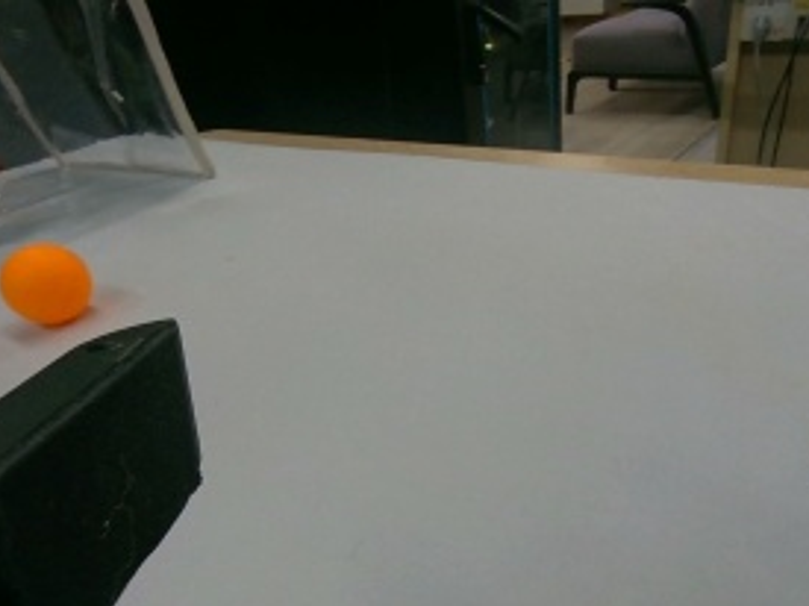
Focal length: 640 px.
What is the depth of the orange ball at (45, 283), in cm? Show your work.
Actual size ~ 3.9 cm
Edge pixels: (45, 245), (45, 325)
Apparent size = 325 - 245 = 80 px
Depth = focal length * actual size / apparent size = 640 * 3.9 / 80 = 31.2 cm
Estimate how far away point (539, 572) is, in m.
0.162
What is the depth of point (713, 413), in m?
0.207
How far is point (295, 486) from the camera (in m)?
0.202
